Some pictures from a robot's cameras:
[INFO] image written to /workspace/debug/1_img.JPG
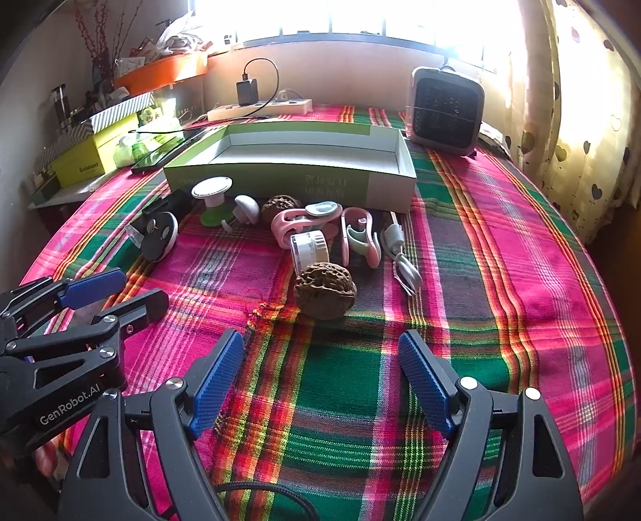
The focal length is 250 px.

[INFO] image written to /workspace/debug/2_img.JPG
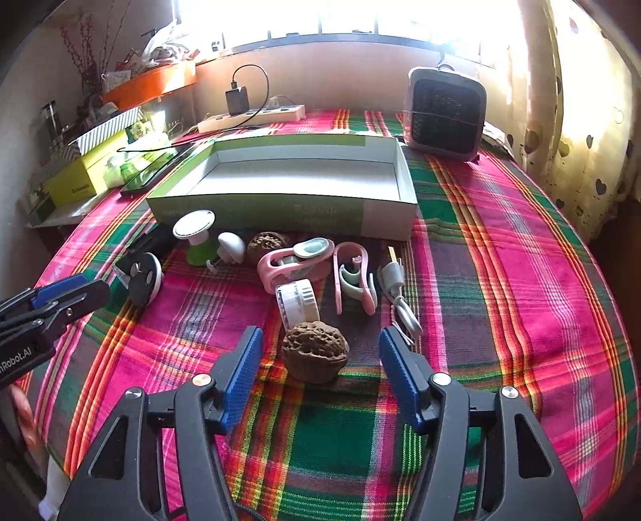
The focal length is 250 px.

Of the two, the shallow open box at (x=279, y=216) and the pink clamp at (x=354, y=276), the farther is the shallow open box.
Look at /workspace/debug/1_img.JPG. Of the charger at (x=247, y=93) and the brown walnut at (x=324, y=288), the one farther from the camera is the charger.
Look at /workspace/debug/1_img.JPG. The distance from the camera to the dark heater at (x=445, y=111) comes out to 26.6 cm.
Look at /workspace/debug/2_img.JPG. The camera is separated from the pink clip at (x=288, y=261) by 15.0 cm.
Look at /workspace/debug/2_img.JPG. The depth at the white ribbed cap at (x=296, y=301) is 12.3 cm.
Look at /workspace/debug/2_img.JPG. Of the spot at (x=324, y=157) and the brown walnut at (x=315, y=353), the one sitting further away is the spot at (x=324, y=157).
